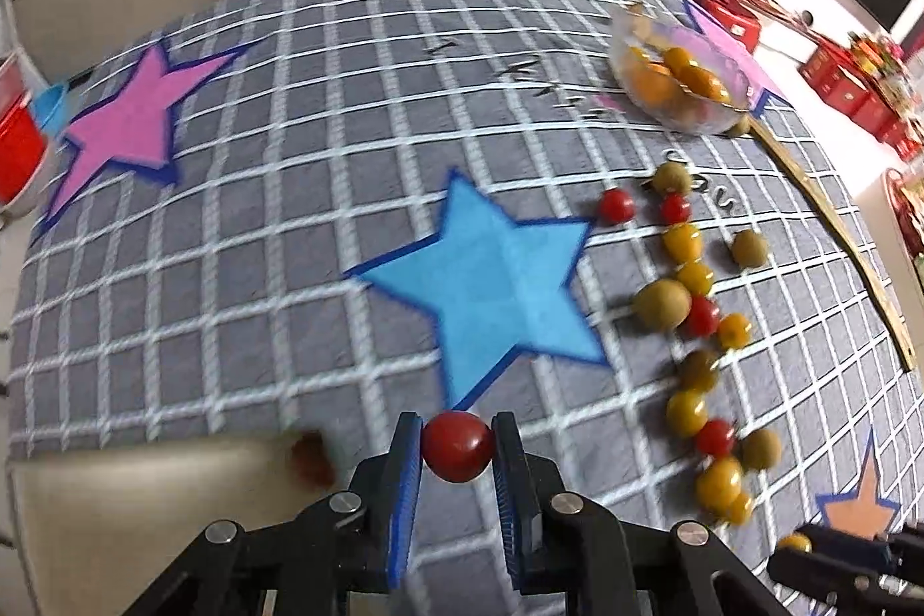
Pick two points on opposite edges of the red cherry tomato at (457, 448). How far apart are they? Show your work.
True span ~ 2.1 cm
Endpoints: (457, 411), (457, 483)
Apparent span = 483 - 411 = 72 px
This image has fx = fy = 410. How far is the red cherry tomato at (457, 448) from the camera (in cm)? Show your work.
Depth = focal length * true span / apparent span = 410 * 2.1 / 72 = 12.0 cm
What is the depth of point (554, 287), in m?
0.201
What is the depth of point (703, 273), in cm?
19.4
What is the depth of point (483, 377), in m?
0.183
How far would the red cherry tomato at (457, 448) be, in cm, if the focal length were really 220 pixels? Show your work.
Depth = focal length * true span / apparent span = 220 * 2.1 / 72 = 6.4 cm
